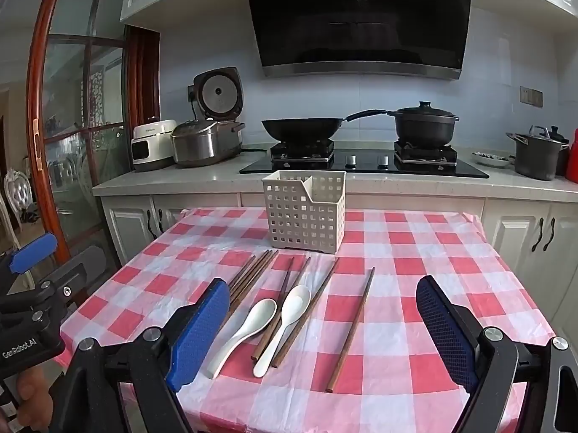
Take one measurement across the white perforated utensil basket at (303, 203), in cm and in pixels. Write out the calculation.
Physical span: about 16.3 cm
Edges: (302, 248), (304, 170)
Apparent span = sqrt((304 - 302)^2 + (248 - 170)^2) = 78 px
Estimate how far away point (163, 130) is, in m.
0.998
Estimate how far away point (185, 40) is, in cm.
109.8
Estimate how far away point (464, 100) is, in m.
1.078
